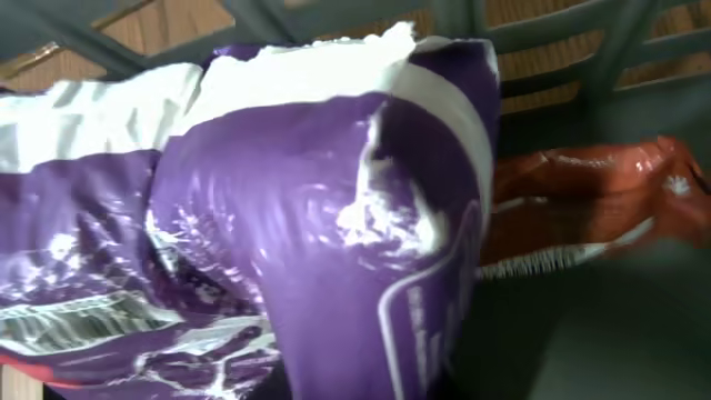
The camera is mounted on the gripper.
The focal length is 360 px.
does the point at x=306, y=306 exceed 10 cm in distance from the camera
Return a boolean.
False
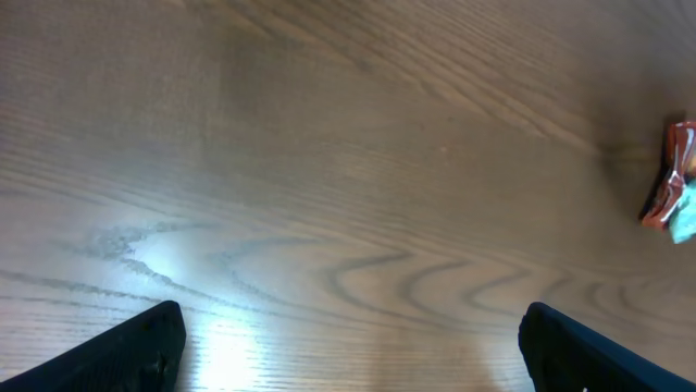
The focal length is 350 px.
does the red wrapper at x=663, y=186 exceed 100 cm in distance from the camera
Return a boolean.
False
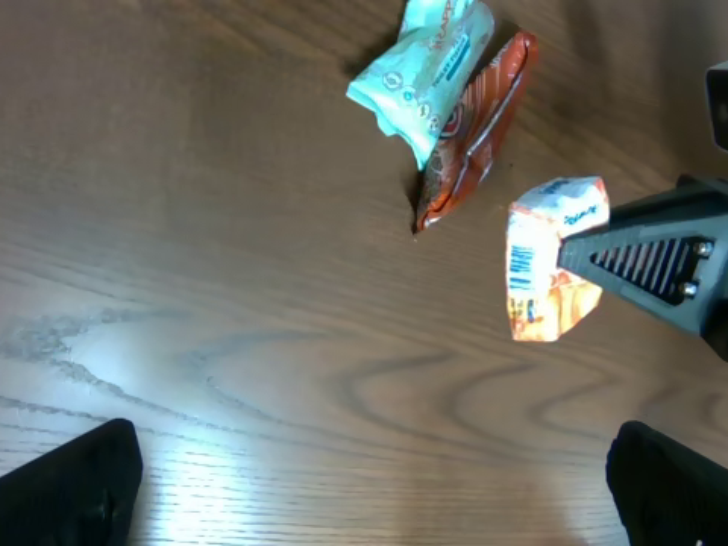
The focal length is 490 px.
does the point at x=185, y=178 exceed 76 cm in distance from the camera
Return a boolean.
False
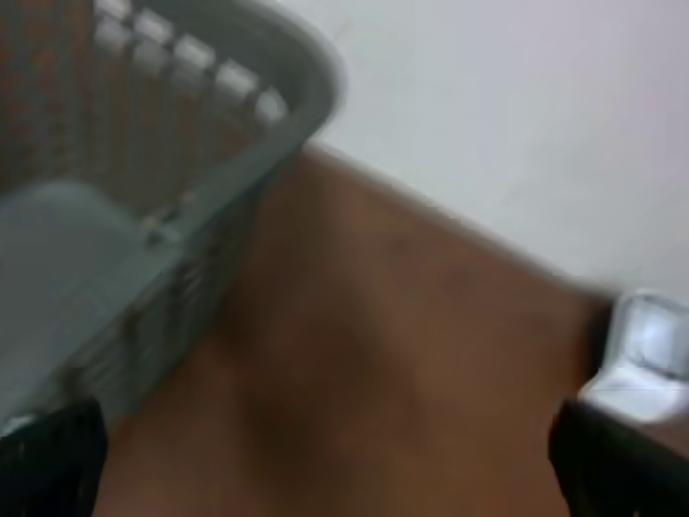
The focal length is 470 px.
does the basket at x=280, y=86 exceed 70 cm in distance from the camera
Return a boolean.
False
